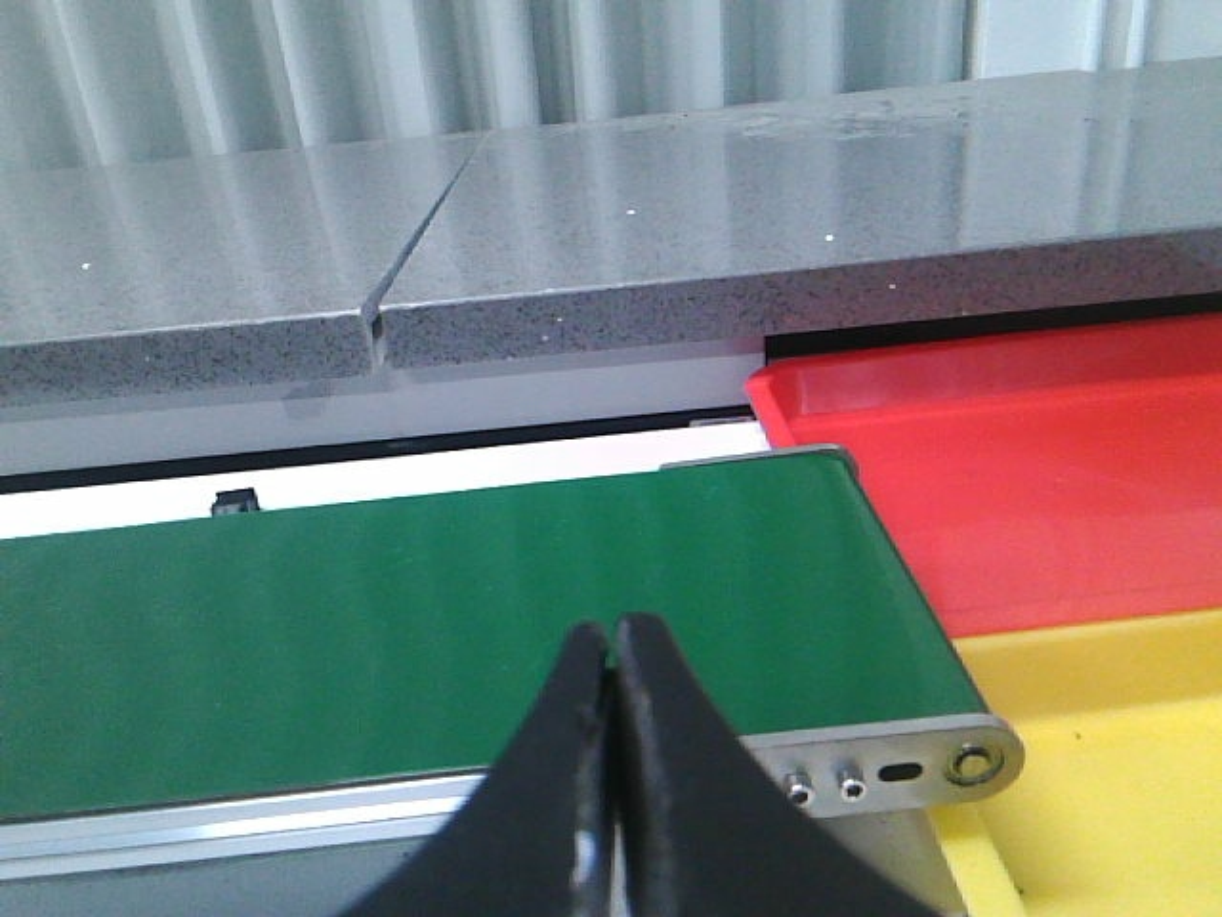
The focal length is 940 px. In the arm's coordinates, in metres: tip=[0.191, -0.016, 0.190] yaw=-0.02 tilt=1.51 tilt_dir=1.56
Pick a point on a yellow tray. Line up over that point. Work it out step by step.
Yellow tray: pixel (1110, 822)
Going straight down, the gripper lands: below the picture
Error right in the picture: about 0.140 m
Error up in the picture: about 0.129 m
Picture right, in the arm's axes = (cos(yaw), sin(yaw)) = (cos(-0.02), sin(-0.02)) = (1.000, -0.020)
Picture up, in the arm's axes = (-sin(yaw), cos(yaw)) = (0.020, 1.000)
Move = error right * picture right + error up * picture up = 0.140 * (1.000, -0.020) + 0.129 * (0.020, 1.000) = (0.143, 0.126) m
Goal = tip + move = (0.191, -0.016) + (0.143, 0.126) = (0.334, 0.110) m
Length of the move = sqrt(0.143^2 + 0.126^2) = 0.191 m
Lined up before the move (within 0.02 m)? 0.191 >= 0.02, so no
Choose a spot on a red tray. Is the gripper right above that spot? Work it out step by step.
Red tray: pixel (1041, 467)
Going straight down, the gripper lands: below the picture
Error right in the picture: about 0.206 m
Error up in the picture: about 0.347 m
Picture right, in the arm's axes = (cos(yaw), sin(yaw)) = (cos(-0.02), sin(-0.02)) = (1.000, -0.020)
Picture up, in the arm's axes = (-sin(yaw), cos(yaw)) = (0.020, 1.000)
Move = error right * picture right + error up * picture up = 0.206 * (1.000, -0.020) + 0.347 * (0.020, 1.000) = (0.213, 0.343) m
Goal = tip + move = (0.191, -0.016) + (0.213, 0.343) = (0.404, 0.327) m
Length of the move = sqrt(0.213^2 + 0.343^2) = 0.404 m
Lined up (within 0.02 m)? 0.404 >= 0.02, so no
